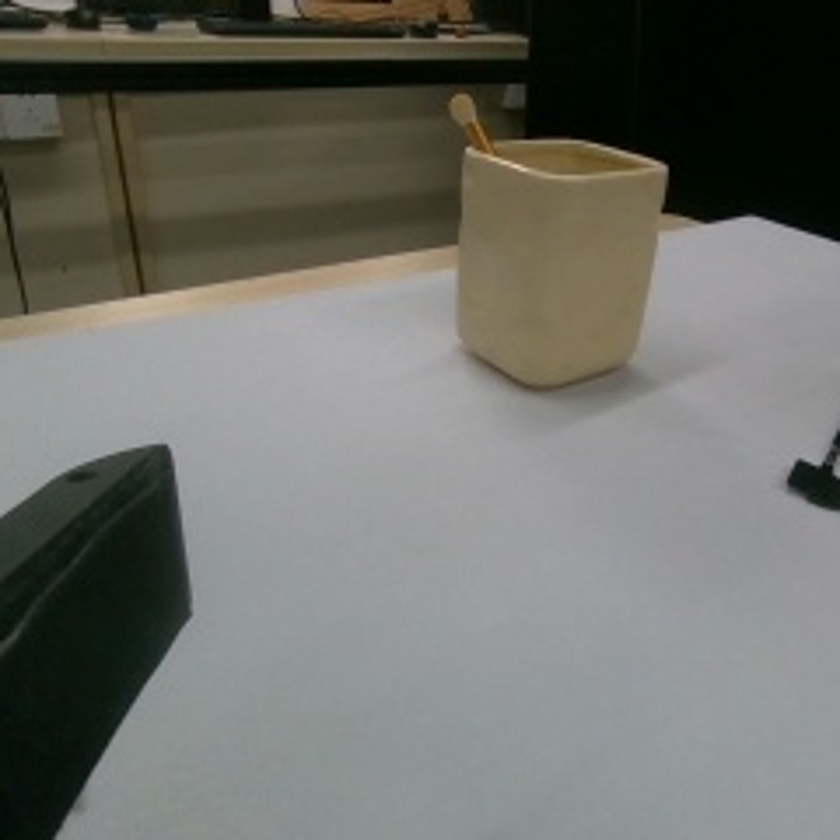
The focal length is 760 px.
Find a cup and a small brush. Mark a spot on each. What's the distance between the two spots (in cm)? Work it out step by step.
Cup: at (561, 197), depth ≈ 34.1 cm
Small brush: at (463, 110), depth ≈ 37.4 cm
Offset across the image ≈ 6.9 cm
Depth offset = 37.4 − 34.1 = 3.3 cm
Total distance = √(offset across the image² + depth offset²) = √(6.9² + 3.3²) = 7.6 cm
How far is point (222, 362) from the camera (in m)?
0.405
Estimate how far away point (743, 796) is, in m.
0.200
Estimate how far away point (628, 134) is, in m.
1.546
